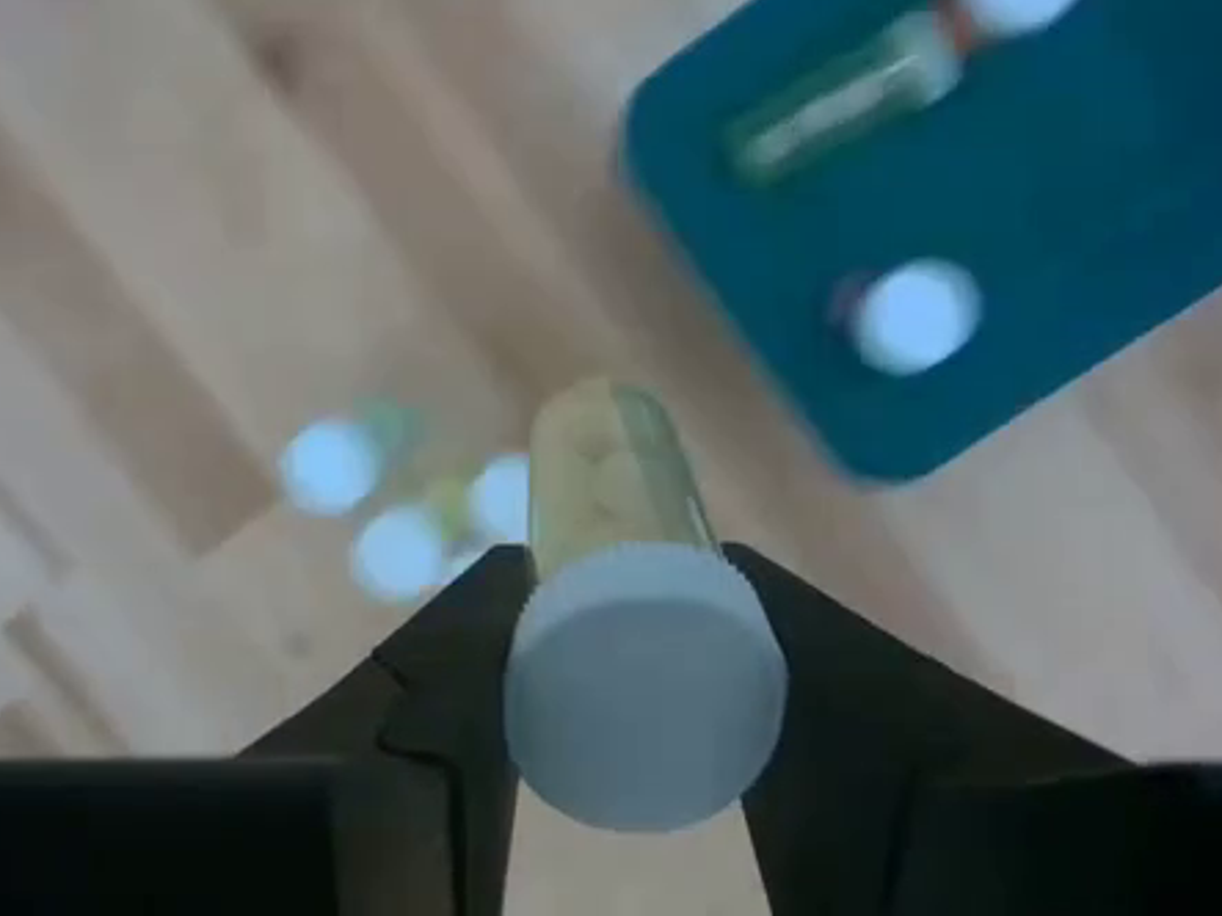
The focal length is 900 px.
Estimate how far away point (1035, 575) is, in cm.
30.4
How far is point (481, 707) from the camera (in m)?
0.069
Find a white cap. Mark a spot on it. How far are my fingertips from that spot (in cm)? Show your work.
Where the fingertips would meet: pixel (624, 577), depth ≈ 10.9 cm
White cap: pixel (638, 682), depth ≈ 7.7 cm
Ahead = object depth − fingertip depth = 7.7 − 10.9 = -3.2 cm
Right of the fingertips ≈ -0.2 cm
Down from the fingertips ≈ 0.4 cm
Distance = √(ahead² + right² + down²) = √((-3.2)² + (-0.2)² + 0.4²) = 3.2 cm
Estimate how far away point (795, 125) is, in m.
0.272
